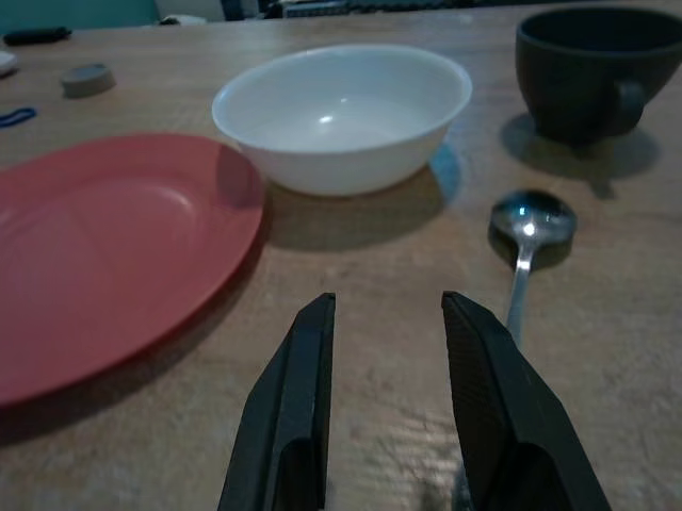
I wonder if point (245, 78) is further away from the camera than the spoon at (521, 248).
yes
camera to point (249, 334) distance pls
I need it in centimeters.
20.1 cm
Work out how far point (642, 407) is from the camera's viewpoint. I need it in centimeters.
15.7 cm
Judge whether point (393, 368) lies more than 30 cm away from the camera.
no
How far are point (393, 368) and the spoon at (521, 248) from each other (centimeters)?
9.0 cm
